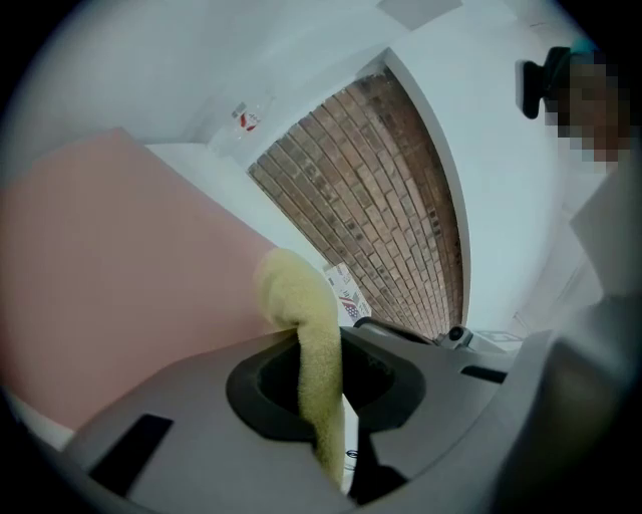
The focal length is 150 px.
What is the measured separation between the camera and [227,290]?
0.442 ft

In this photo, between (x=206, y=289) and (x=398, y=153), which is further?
(x=398, y=153)

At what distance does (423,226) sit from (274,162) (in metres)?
0.82

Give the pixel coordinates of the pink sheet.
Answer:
(121, 272)

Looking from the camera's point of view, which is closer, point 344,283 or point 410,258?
point 344,283

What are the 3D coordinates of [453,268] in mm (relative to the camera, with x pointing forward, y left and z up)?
(911, -1002, -98)

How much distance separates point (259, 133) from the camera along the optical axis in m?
0.39

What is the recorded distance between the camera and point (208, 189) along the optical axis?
25.1cm

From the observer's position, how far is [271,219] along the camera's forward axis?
1.330 feet

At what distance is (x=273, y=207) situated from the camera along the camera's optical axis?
45.2 centimetres

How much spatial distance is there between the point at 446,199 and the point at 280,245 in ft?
2.86

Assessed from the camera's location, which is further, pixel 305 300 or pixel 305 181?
pixel 305 181

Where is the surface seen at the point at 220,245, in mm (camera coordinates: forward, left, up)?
(153, 113, 11)

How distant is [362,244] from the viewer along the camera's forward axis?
0.79 m

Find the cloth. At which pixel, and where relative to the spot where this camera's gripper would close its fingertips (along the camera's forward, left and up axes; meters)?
(298,302), offset (-0.022, 0.021, 0.025)

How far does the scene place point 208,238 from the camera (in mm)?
143

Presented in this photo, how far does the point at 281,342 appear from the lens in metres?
0.07

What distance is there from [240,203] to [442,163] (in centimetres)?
80.3

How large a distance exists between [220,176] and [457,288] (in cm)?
169.5
